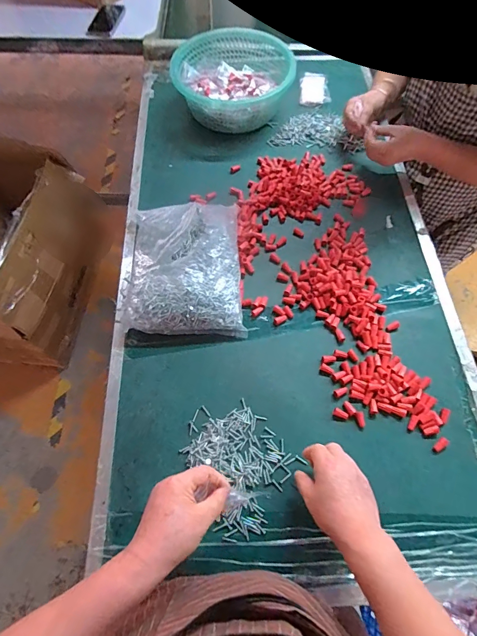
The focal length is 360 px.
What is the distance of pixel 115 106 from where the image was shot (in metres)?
2.13

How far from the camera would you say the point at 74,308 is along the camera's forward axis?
136.0cm

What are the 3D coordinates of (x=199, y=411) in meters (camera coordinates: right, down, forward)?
(-0.061, 0.147, 0.567)

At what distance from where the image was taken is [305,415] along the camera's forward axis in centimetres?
56.3

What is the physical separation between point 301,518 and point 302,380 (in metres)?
0.20

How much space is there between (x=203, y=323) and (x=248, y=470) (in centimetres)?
23.9

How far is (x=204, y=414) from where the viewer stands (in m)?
0.56

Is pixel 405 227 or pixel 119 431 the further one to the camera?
pixel 405 227

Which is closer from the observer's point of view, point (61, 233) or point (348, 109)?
point (348, 109)

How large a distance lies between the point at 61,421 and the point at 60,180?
0.85 m

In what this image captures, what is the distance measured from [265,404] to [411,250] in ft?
1.39

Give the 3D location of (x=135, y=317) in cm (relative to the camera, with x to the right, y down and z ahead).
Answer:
(-17.3, 0.0, 60.7)

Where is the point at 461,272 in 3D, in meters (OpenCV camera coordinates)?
(0.985, -0.201, 1.594)

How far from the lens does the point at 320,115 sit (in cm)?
88.1

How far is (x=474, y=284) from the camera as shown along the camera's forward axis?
5.194 ft

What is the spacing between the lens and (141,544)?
0.36 meters

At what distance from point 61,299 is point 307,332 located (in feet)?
3.12

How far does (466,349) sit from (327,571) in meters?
0.41

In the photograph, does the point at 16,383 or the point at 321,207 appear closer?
the point at 321,207

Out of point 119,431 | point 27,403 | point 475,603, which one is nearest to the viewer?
point 119,431

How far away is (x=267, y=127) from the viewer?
852 mm

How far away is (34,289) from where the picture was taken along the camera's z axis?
1.09 m

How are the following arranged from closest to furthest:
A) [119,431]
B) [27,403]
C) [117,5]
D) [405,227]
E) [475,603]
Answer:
1. [119,431]
2. [405,227]
3. [475,603]
4. [117,5]
5. [27,403]
